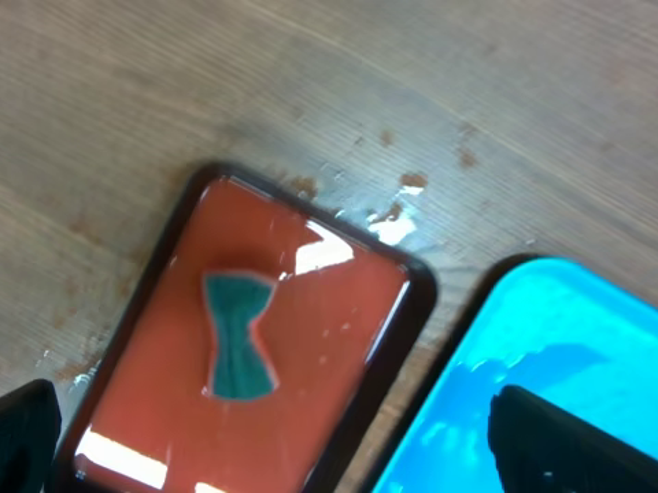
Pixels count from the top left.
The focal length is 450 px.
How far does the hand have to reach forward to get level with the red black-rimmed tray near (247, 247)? Still 225 millimetres.
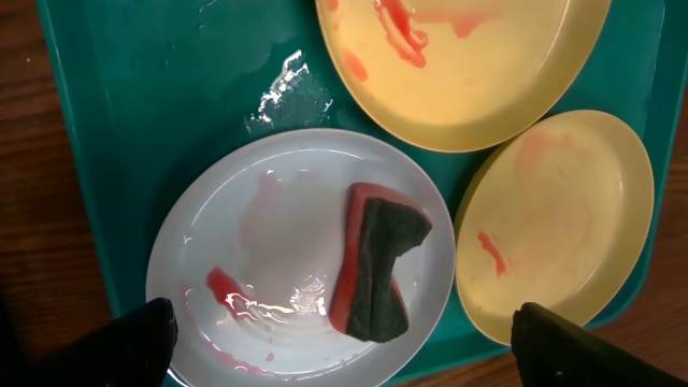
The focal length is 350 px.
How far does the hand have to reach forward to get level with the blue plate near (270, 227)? Still 109 millimetres.
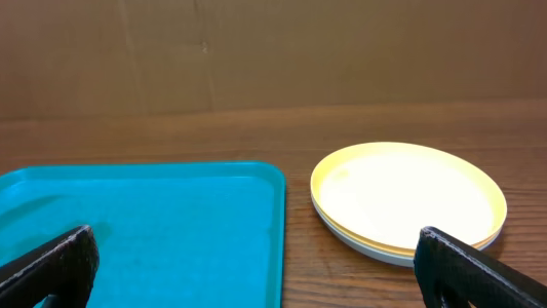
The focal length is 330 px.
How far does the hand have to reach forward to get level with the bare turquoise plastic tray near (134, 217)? Still 234 millimetres.
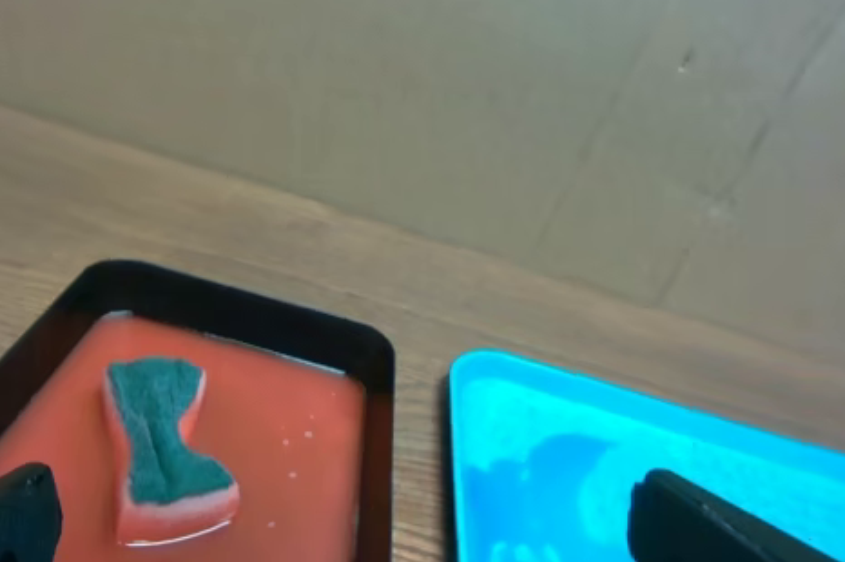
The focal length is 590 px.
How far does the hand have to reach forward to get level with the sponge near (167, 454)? Still 131 millimetres.
